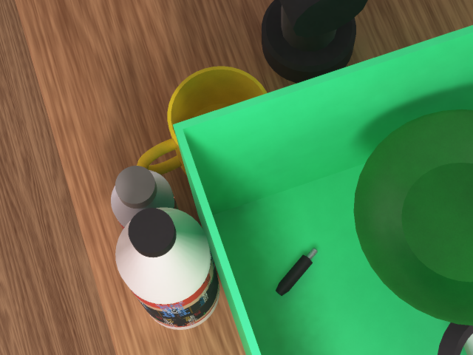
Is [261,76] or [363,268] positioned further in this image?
[261,76]

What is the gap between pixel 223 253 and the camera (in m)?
0.571

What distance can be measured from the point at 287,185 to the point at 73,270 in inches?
29.37

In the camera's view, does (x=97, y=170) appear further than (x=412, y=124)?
Yes

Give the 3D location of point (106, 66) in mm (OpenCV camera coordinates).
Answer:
(-121, -104, 855)

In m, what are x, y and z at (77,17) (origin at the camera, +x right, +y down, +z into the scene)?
(-0.151, -0.152, 0.872)

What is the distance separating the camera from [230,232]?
0.799 metres

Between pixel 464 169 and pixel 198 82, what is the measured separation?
23.9 cm

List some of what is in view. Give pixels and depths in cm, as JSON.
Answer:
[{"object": "bottle", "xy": [168, 267], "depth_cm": 61.8}]

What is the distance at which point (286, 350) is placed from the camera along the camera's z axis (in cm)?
76.6

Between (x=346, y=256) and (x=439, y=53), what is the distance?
0.744ft

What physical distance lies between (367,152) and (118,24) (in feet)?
0.879

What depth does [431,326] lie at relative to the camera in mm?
768

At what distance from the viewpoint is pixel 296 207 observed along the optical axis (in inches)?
31.65

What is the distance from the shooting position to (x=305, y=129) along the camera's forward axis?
0.677 meters

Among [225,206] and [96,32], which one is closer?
[225,206]

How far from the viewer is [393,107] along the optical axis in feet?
2.294

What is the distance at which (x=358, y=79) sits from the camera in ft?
2.037
